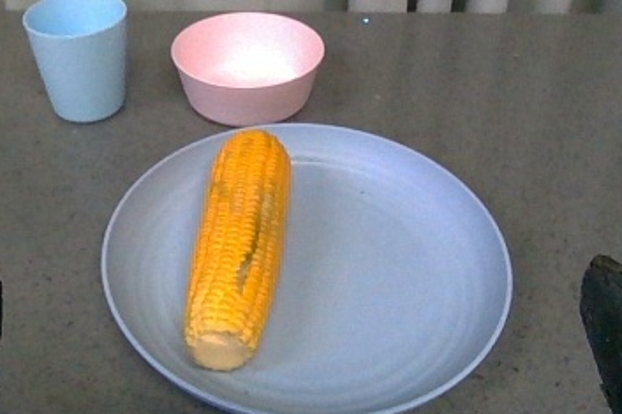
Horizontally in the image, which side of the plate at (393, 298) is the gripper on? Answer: Left.
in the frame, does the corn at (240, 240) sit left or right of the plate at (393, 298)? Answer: Left.
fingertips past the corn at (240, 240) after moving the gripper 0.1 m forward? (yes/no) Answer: No.
